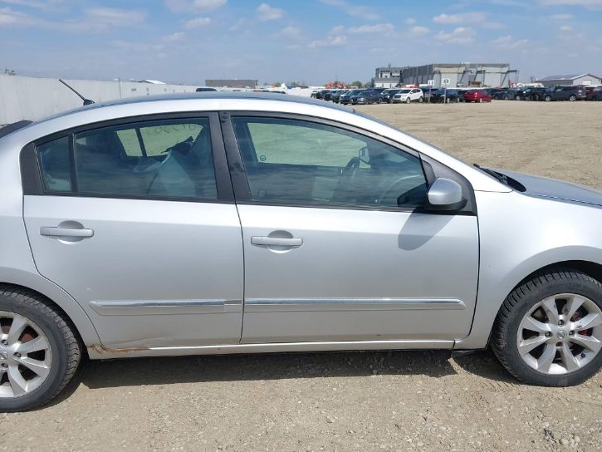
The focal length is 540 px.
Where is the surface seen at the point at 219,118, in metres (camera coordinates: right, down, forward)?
(-0.45, -0.60, 3.00)

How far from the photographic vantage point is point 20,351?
114 inches

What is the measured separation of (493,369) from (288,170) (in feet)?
5.92

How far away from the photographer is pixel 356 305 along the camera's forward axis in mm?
2960

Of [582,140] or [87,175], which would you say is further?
[582,140]

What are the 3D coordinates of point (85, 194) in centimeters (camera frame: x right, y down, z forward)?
(-115, -17, 285)

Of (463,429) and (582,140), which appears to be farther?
(582,140)

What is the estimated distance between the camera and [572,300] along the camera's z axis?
3.08 m

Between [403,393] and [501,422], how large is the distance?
0.55 m

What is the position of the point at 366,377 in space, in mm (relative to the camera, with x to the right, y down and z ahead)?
(405, 938, 3345)

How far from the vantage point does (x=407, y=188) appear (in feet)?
9.89

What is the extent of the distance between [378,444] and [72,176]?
2.13 m

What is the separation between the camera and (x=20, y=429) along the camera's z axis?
2.84 meters

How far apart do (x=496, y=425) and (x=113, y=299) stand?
84.3 inches

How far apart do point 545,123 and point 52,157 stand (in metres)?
23.8

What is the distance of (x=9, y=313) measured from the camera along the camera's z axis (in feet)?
9.29

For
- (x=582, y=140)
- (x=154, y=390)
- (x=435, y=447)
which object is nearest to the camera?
(x=435, y=447)

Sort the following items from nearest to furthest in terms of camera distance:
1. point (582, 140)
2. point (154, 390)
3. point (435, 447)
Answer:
point (435, 447) < point (154, 390) < point (582, 140)

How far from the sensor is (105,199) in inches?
112

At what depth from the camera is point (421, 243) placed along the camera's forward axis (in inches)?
115

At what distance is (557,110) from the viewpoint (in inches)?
1389

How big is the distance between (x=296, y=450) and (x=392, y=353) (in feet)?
3.86
